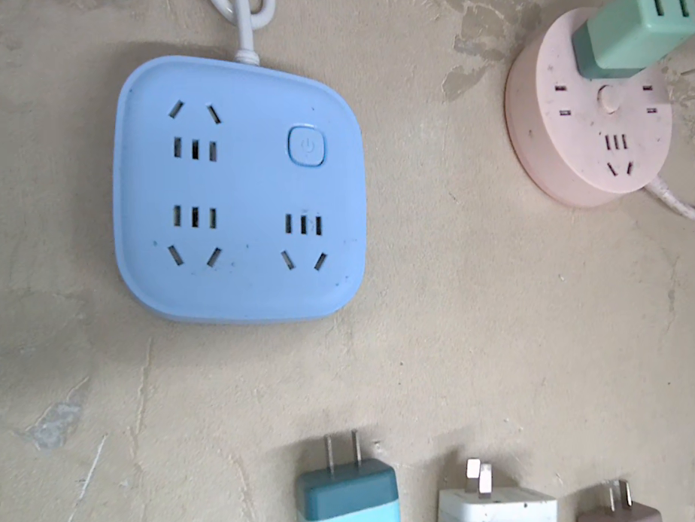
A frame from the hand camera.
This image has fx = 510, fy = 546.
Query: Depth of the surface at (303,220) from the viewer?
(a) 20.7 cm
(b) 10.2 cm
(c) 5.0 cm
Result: (a) 20.7 cm
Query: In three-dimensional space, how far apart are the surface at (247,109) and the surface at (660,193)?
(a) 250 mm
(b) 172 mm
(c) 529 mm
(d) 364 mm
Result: (a) 250 mm
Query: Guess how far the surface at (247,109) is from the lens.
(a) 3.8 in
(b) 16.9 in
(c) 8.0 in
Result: (c) 8.0 in
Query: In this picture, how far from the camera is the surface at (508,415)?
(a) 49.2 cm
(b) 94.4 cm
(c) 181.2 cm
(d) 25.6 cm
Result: (d) 25.6 cm
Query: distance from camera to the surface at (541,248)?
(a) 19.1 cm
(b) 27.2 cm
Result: (b) 27.2 cm
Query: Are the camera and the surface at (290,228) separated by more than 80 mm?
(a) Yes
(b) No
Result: (a) Yes
